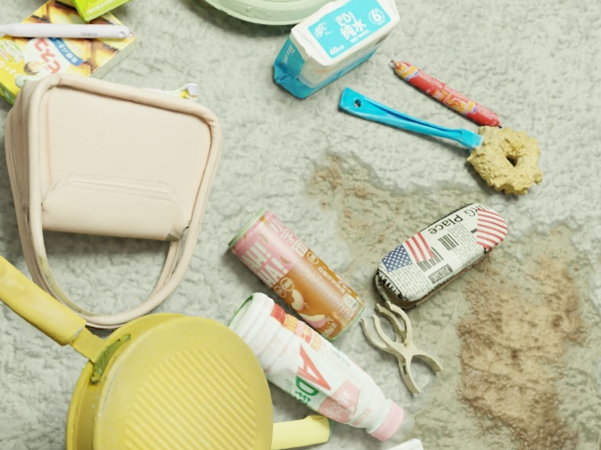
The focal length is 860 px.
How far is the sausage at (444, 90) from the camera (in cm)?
100.7
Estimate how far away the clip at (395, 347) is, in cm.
91.2
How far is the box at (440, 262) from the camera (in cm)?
92.6
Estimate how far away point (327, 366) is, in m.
0.825
